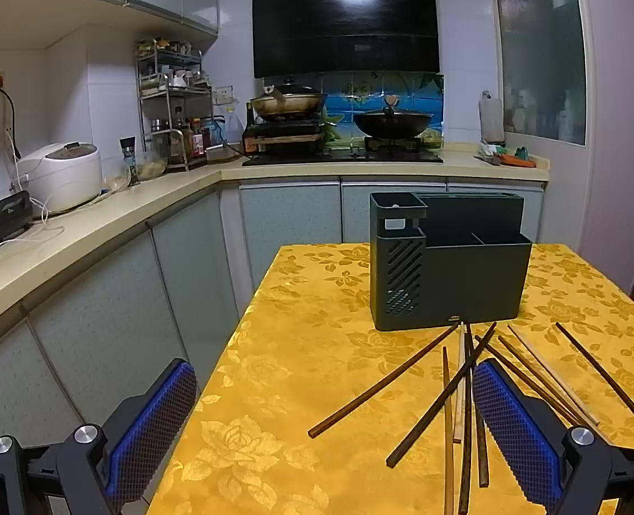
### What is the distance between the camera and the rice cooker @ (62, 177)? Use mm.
I'd say 785 mm.

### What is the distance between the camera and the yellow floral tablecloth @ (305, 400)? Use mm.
I'd say 329 mm.

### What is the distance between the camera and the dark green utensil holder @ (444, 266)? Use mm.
I'd say 395 mm.

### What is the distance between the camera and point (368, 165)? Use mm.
I'd say 1119 mm.

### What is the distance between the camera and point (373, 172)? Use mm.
I'd say 1126 mm.

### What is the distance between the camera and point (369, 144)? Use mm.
I'd say 1386 mm.

